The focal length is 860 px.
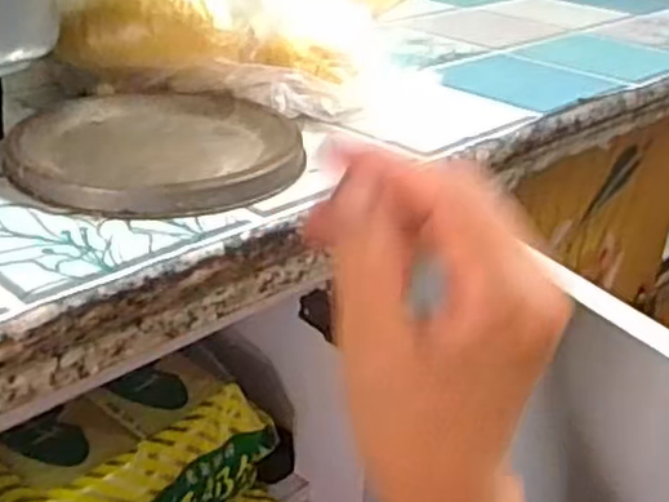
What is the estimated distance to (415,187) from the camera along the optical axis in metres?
0.25

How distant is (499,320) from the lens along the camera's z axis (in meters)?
0.24

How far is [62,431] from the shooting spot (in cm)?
52.6

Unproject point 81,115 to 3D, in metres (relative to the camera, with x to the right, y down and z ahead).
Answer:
(-0.118, -0.061, 0.407)

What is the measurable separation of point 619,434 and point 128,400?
0.33m

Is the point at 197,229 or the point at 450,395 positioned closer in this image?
the point at 450,395

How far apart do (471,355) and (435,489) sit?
49 mm

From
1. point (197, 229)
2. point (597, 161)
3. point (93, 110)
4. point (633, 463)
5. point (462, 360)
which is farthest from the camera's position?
point (597, 161)

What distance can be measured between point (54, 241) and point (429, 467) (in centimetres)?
15.4

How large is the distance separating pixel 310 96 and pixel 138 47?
0.278 feet

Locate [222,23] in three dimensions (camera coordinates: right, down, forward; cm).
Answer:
(-5.4, -10.6, 42.5)

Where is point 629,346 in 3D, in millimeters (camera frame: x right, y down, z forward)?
(122, 40, 355)

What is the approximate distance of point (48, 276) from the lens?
28.3 cm

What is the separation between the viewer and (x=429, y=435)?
251 mm

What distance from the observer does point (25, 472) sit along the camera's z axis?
1.604 feet

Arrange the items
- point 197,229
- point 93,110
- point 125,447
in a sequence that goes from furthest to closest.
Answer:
point 125,447 > point 93,110 > point 197,229

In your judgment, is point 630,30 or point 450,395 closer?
point 450,395

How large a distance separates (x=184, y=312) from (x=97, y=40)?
172 millimetres

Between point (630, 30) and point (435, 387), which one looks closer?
point (435, 387)

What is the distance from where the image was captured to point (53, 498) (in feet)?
1.55

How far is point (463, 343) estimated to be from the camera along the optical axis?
24.2cm

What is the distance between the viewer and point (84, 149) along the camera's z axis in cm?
36.9

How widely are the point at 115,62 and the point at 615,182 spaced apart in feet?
1.40
